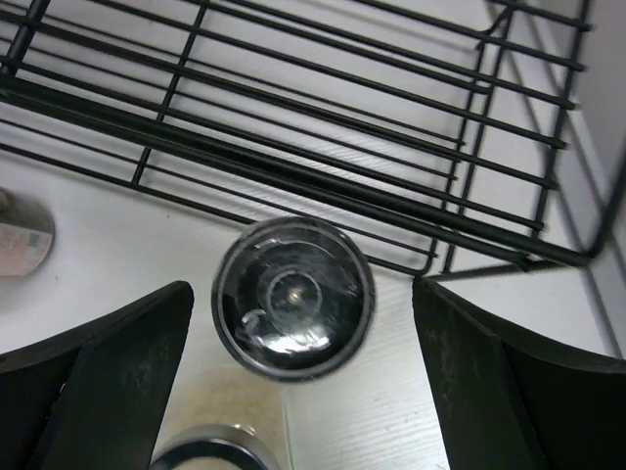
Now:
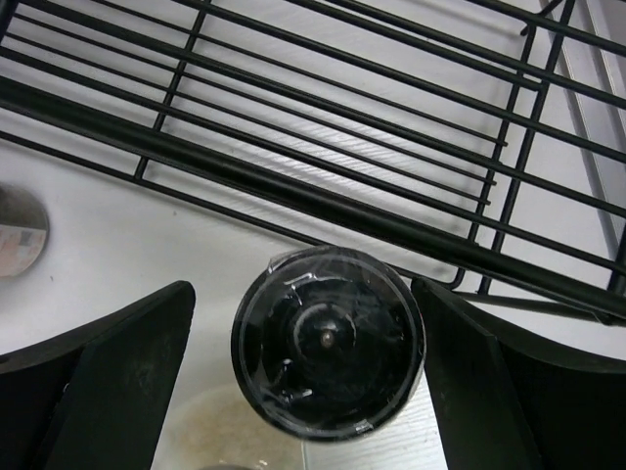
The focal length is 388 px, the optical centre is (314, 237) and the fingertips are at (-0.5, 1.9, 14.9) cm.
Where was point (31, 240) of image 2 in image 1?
[39, 242]
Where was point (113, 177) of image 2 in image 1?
[113, 184]
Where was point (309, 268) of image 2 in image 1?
[275, 233]
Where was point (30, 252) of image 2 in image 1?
[38, 253]
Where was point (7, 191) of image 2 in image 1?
[17, 197]
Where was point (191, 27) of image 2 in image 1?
[181, 52]
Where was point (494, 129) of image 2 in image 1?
[454, 130]
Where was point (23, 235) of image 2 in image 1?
[32, 237]
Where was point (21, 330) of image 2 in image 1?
[28, 326]
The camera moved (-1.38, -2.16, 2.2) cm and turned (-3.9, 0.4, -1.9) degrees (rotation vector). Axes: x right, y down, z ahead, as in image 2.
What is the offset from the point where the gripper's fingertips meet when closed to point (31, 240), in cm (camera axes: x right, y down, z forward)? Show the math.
Match in image 1: (39, 242)
Lens distortion: small
Corrected for the turn = (39, 242) rotated by (3.9, -0.4, 1.9) degrees = (35, 206)
Shift in y = 206 - 240 = -34 px
Pixels from centre = 206 - 237 = -31 px
Depth = (focal length * move down - pixels from centre * move ahead) / shift = (388 * (-2.16) - (-31) * 2.2) / (-34) = (-838.08 - (-68.2)) / (-34) = -769.88 / (-34) = 22.6 cm
Right of the camera ~ -16.7 cm
Down from the camera ~ 0.2 cm
Offset = (right, down, depth) - fingertips = (-16.7, 0.2, 22.6) - (-0.5, 1.9, 14.9) = (-16.2, -1.7, 7.7) cm
If I closed now, would that point be between the fingertips? no
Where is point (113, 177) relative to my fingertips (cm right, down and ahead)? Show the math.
Match in image 1: (113, 184)
Lens distortion: small
Corrected for the turn = (113, 184) rotated by (3.9, -0.4, 1.9) degrees = (109, 150)
Shift in y = 150 - 177 = -27 px
Pixels from centre = 150 - 237 = -87 px
Depth = (focal length * move down - pixels from centre * move ahead) / shift = (388 * (-2.16) - (-87) * 2.2) / (-27) = (-838.08 - (-191.4)) / (-27) = -646.68 / (-27) = 24.0 cm
Right of the camera ~ -12.6 cm
Down from the camera ~ -3.8 cm
Offset = (right, down, depth) - fingertips = (-12.6, -3.8, 24.0) - (-0.5, 1.9, 14.9) = (-12.1, -5.7, 9.1) cm
If I closed now, would that point be between the fingertips? no
